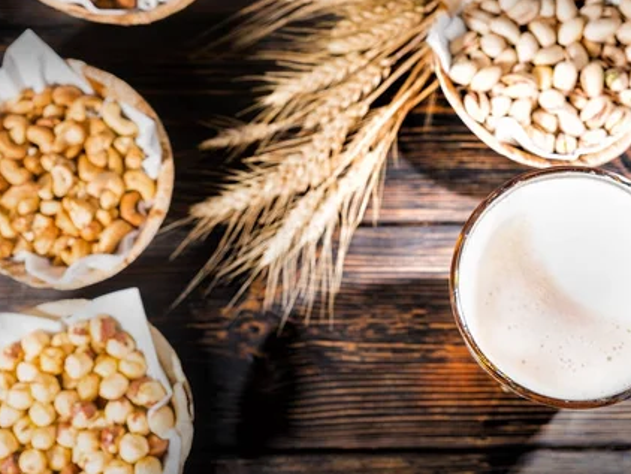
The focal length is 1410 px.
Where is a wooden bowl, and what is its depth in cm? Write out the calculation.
Position in the image: (488, 135)
Edges: (440, 6), (592, 165)
Size in pixels = sqrt((592 - 440)**2 + (165 - 6)**2) = 220 px
Physical size ~ 9.8 cm
Distance from the camera = focal length * physical size / size in pixels = 1410 * 9.8 / 220 = 62.8 cm
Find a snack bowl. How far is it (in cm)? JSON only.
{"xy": [506, 127], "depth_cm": 62.3}
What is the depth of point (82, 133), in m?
0.633
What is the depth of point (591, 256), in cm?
59.8
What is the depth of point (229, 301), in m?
0.657
